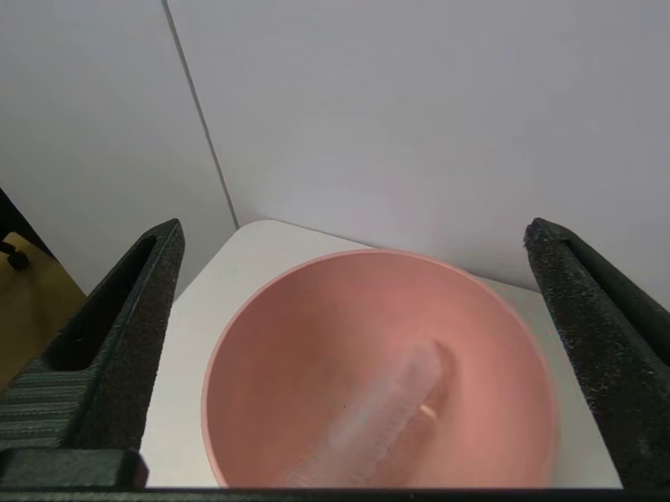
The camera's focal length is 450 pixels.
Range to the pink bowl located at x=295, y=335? Looks like 260 mm.
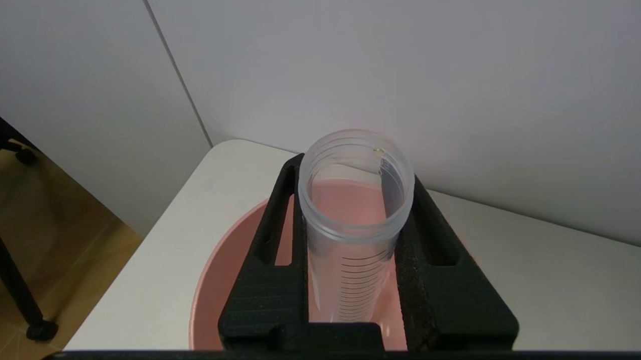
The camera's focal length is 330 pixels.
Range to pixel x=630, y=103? Looks like 176 mm.
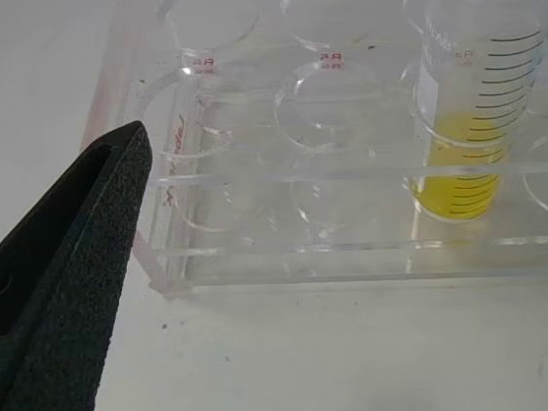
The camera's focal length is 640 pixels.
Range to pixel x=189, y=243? Looks like 241 mm.
